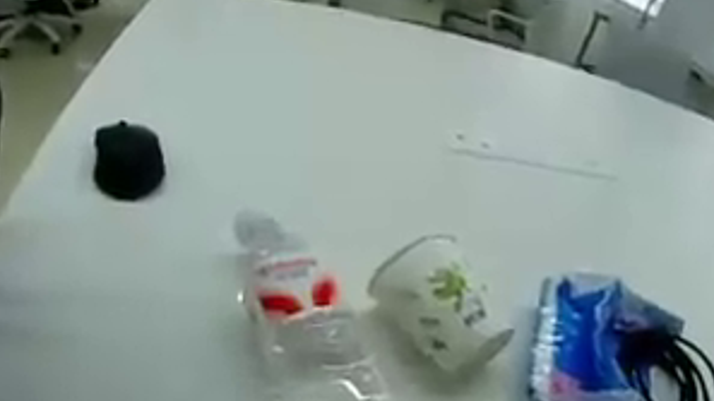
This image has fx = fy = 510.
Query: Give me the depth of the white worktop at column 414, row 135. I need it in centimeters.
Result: 61.9 centimeters
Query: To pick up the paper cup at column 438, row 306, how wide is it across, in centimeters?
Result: 5.8 centimeters
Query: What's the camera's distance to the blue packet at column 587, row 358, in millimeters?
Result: 339 millimeters
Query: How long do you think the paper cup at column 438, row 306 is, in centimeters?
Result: 8.9 centimeters
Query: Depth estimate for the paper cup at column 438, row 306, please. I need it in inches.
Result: 12.2 inches
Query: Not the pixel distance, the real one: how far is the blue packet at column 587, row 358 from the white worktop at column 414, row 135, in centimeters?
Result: 36.9 centimeters
